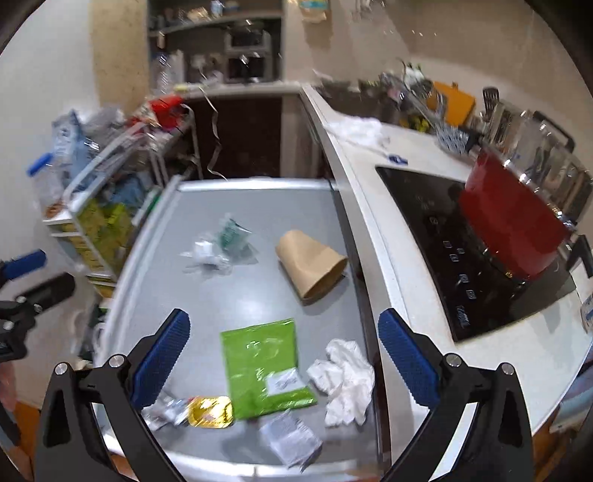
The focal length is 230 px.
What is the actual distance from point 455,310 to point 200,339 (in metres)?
0.29

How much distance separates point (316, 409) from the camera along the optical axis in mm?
210

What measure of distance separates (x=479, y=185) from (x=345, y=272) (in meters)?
0.24

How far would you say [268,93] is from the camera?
105.9cm

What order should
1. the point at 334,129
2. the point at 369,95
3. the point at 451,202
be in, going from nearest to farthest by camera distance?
the point at 451,202, the point at 334,129, the point at 369,95

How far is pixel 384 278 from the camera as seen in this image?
7.78 inches

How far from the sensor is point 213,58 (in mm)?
1021

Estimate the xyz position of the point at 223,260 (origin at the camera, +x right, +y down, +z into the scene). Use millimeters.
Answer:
(-112, 29, 340)

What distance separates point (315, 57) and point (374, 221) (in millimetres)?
1145

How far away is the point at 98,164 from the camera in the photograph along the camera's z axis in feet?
1.50

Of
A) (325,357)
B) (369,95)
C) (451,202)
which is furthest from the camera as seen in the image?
(369,95)

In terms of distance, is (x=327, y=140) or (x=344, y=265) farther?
(x=327, y=140)

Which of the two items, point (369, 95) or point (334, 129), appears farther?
point (369, 95)

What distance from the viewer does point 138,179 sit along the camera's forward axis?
71.8 centimetres

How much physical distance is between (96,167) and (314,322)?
697 mm

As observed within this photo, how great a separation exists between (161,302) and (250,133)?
1207mm

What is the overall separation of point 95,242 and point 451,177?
886mm

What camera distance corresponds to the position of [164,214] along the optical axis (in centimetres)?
41.2

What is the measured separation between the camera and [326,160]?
0.52 meters

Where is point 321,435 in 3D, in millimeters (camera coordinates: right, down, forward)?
(31, 215, 187)

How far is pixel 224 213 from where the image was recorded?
42.7cm

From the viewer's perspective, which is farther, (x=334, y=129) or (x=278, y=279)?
(x=334, y=129)

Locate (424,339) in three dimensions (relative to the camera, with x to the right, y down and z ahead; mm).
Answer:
(54, 40, 78)
